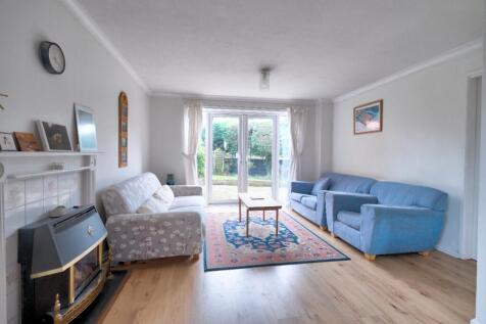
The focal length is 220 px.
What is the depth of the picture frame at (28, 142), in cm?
132.3
